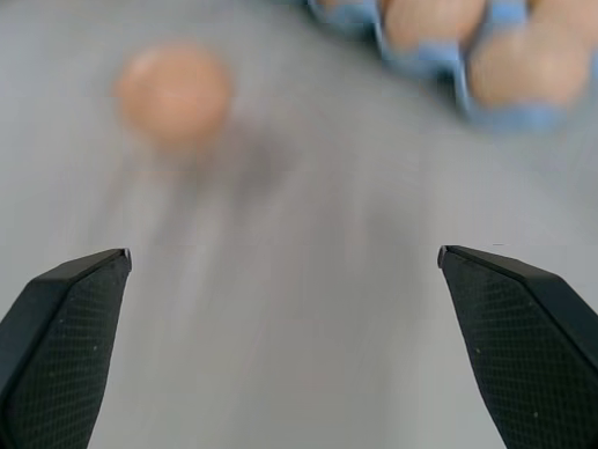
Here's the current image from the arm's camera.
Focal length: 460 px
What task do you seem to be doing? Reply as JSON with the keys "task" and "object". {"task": "probably picking up the loose egg and placing it in the carton", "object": "brown egg"}
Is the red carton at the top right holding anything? It's light blue, not red, and holds what look like brown eggs.
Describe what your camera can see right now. The view is blurry and shows a plain grey surface with a single round, orange-brown object that looks like an egg near the upper left. At the upper right, part of a light blue carton holding more egg-like objects is in view. My two dark, textured gripper fingers are open at the lower left and lower right, with nothing between them.
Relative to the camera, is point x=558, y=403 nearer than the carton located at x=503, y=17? yep
